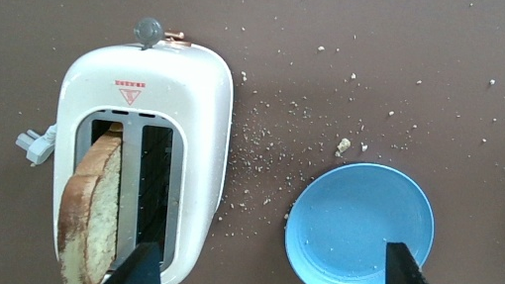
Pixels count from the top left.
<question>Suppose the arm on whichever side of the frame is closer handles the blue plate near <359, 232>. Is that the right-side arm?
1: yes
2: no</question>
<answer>1</answer>
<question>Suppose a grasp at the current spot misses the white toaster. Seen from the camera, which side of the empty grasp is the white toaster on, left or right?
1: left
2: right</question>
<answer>1</answer>
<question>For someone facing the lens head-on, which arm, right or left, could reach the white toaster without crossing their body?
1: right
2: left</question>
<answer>1</answer>
